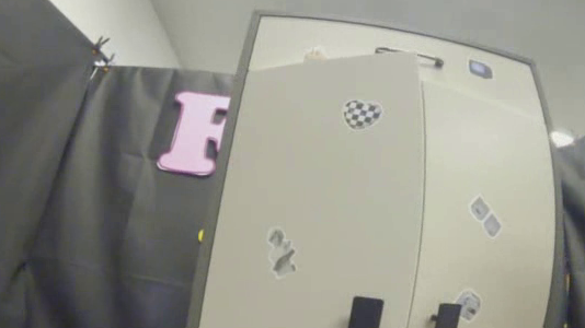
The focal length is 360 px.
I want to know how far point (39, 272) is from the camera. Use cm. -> Point (39, 272) sits about 79.6 centimeters away.
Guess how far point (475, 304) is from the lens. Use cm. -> Around 40.8 centimeters.
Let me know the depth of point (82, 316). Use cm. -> 78.4 centimeters or so.
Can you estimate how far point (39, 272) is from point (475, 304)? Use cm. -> My estimate is 109.6 centimeters.
